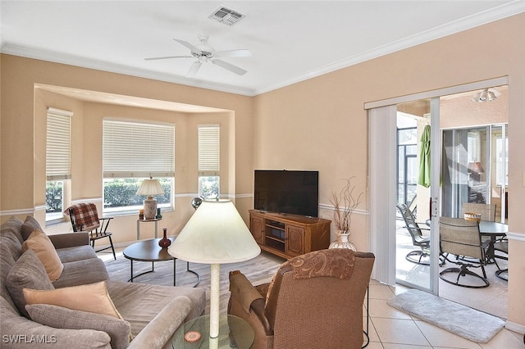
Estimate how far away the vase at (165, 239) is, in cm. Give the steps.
Opposite edges: (166, 229), (160, 247)
Actual size ≈ 23.9 cm
Size in pixels = √((166 − 160)² + (247 − 229)²) = 19 px
Focal length ≈ 290 px
Depth = focal length × actual size ÷ size in pixels = 290 × 23.9 ÷ 19 = 364.8 cm
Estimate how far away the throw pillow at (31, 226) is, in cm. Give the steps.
Opposite edges: (21, 233), (39, 224)
Actual size ≈ 21.7 cm
Size in pixels = √((39 − 21)² + (233 − 224)²) = 20 px
Depth = focal length × actual size ÷ size in pixels = 290 × 21.7 ÷ 20 = 314.6 cm
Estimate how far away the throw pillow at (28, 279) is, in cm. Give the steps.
Opposite edges: (30, 250), (27, 317)
Actual size ≈ 36.9 cm
Size in pixels = √((30 − 27)² + (317 − 250)²) = 67 px
Depth = focal length × actual size ÷ size in pixels = 290 × 36.9 ÷ 67 = 159.7 cm
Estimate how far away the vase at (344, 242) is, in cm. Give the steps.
Opposite edges: (329, 246), (356, 249)
Actual size ≈ 36.2 cm
Size in pixels = √((356 − 329)² + (249 − 246)²) = 27 px
Depth = focal length × actual size ÷ size in pixels = 290 × 36.2 ÷ 27 = 388.8 cm
